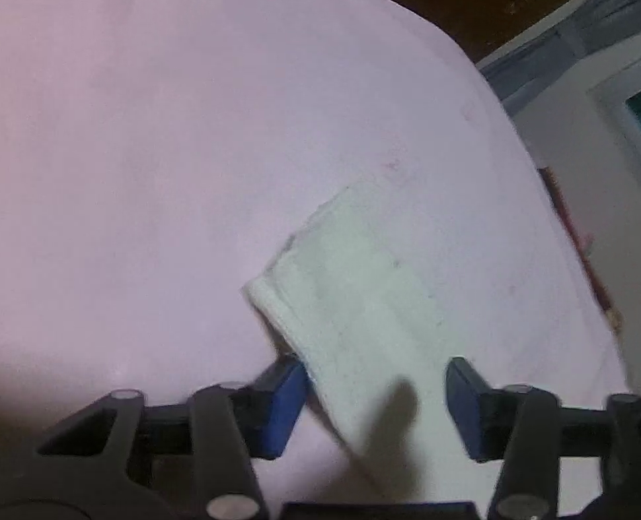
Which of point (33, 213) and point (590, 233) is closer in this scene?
point (33, 213)

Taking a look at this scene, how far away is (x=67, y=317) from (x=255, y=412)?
0.059 metres

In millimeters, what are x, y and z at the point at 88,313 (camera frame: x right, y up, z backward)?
(-65, -15, -126)

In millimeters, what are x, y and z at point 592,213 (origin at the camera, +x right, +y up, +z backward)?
(1055, 180, -1701)

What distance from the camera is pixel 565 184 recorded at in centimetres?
173.7

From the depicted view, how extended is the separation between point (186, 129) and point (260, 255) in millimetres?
58

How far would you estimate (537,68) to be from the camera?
5.180ft

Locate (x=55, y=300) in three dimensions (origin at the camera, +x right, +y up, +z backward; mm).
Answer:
(-73, -11, -120)

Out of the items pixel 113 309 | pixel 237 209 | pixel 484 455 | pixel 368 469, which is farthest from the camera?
pixel 237 209

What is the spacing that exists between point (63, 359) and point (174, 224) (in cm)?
6.2

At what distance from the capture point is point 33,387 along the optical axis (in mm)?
106

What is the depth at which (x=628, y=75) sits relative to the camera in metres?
1.525

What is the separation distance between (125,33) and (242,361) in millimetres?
143

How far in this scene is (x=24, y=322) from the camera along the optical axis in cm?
11.2

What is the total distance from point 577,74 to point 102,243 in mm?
1960

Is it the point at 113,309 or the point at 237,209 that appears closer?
the point at 113,309

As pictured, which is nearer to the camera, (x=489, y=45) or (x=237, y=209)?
(x=237, y=209)

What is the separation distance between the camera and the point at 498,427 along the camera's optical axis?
0.104m

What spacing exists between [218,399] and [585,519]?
75 mm

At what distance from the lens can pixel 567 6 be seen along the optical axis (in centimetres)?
151.4

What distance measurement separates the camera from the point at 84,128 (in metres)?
0.150

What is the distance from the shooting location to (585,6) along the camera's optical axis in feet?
4.676

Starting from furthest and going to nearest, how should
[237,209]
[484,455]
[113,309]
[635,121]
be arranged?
1. [635,121]
2. [237,209]
3. [113,309]
4. [484,455]
